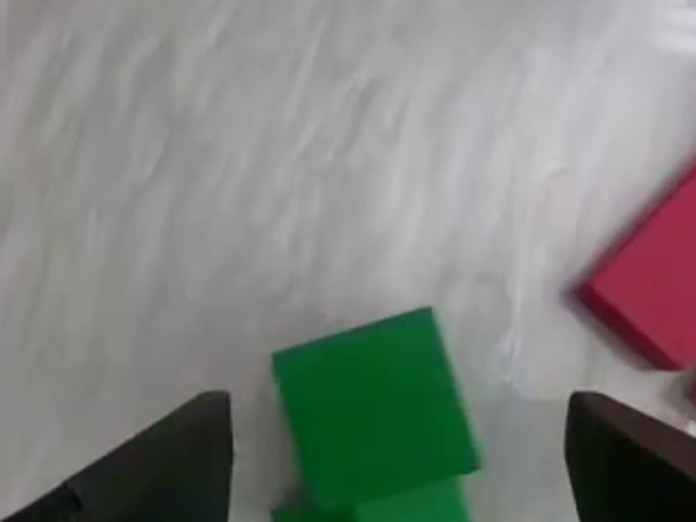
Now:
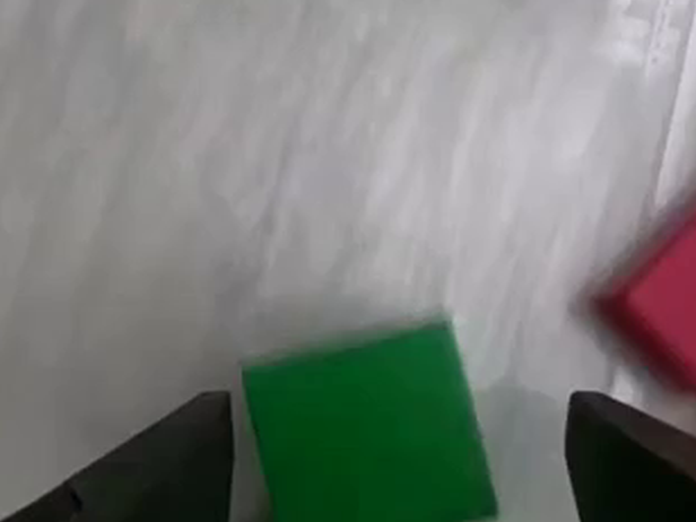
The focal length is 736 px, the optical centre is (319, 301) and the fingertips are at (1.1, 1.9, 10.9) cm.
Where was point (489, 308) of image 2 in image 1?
[482, 304]
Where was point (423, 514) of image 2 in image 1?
[427, 470]
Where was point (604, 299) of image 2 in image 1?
[581, 289]
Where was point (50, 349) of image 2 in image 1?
[122, 353]
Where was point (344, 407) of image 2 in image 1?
[349, 385]
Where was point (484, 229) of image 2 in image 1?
[474, 237]
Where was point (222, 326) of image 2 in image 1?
[259, 329]
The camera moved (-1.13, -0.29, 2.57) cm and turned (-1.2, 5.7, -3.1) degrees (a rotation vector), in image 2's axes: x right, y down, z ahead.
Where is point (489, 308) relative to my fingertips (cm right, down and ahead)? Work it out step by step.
Match in image 1: (482, 304)
Lens distortion: small
Corrected for the turn = (482, 304) rotated by (1.2, -5.7, 3.1) degrees = (407, 295)
Shift in x = 407 - 489 = -82 px
Pixels from centre = 407 - 319 = 88 px
Depth = (focal length × move right - pixels from centre × move ahead) / shift = (736 × (-1.13) - 88 × 2.57) / (-82) = (-831.68 - 226.16) / (-82) = -1057.84 / (-82) = 12.9 cm
Right of the camera = (x - centre x) × depth / focal length = (489 - 319) × 12.9 / 736 = 3.0 cm
Down from the camera = (y - centre y) × depth / focal length = (308 - 301) × 12.9 / 736 = 0.1 cm
From the fingertips = (right, down, depth) - fingertips = (3.0, 0.1, 12.9) - (1.1, 1.9, 10.9) = (1.9, -1.8, 2.0) cm
Would the fingertips close on that exact spot? no
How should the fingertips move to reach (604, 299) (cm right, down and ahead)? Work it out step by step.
Match in image 1: (581, 289)
Lens distortion: small
Corrected for the turn = (581, 289) rotated by (1.2, -5.7, 3.1) degrees = (502, 286)
Shift in x = 502 - 604 = -102 px
Pixels from centre = 502 - 319 = 183 px
Depth = (focal length × move right - pixels from centre × move ahead) / shift = (736 × (-1.13) - 183 × 2.57) / (-102) = (-831.68 - 470.31) / (-102) = -1301.99 / (-102) = 12.8 cm
Right of the camera = (x - centre x) × depth / focal length = (604 - 319) × 12.8 / 736 = 5.0 cm
Down from the camera = (y - centre y) × depth / focal length = (299 - 301) × 12.8 / 736 = 0.0 cm
From the fingertips = (right, down, depth) - fingertips = (5.0, 0.0, 12.8) - (1.1, 1.9, 10.9) = (3.9, -1.9, 1.9) cm
Would the fingertips close on that exact spot? no
